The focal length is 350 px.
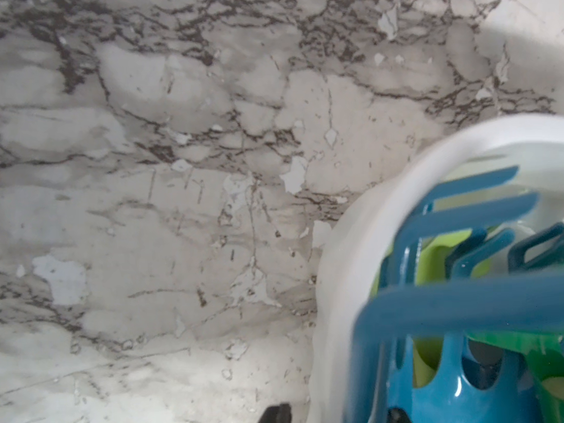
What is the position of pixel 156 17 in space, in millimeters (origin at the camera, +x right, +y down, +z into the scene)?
(-39, -58, 121)

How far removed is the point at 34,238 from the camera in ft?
0.394

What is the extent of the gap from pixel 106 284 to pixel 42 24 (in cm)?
7.6

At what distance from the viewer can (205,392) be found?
129mm

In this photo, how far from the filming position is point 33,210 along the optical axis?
12.0 centimetres

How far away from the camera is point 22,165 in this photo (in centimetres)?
11.9

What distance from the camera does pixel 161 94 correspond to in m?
0.122

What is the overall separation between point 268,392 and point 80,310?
70 millimetres

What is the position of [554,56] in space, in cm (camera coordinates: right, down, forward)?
(12.3, -6.5, 14.2)

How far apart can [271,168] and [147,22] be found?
0.057 m

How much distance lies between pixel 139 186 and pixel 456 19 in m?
0.135

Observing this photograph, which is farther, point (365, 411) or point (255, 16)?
point (255, 16)

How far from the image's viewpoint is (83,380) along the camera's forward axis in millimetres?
124

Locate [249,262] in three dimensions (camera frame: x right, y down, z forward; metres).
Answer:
(-0.011, 0.018, 0.129)

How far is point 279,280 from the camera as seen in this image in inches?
5.15

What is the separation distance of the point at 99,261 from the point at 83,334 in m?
0.023

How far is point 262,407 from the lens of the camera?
13.2 cm

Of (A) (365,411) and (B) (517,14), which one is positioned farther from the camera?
(B) (517,14)

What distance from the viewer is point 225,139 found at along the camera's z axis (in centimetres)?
12.6

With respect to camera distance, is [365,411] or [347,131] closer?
[365,411]
